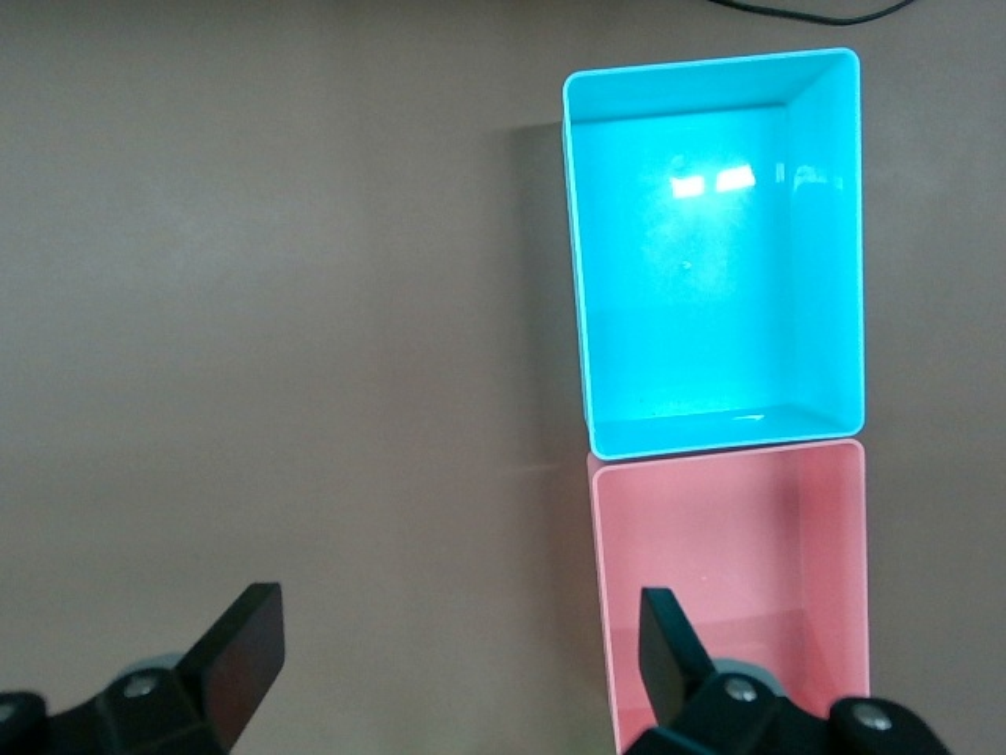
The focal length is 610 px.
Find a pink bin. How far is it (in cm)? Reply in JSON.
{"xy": [739, 582], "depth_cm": 64.2}
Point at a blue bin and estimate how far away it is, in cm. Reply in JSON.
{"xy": [715, 252], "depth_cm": 59.7}
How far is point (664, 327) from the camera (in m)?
0.607
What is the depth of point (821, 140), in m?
0.532
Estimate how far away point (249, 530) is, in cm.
63.0
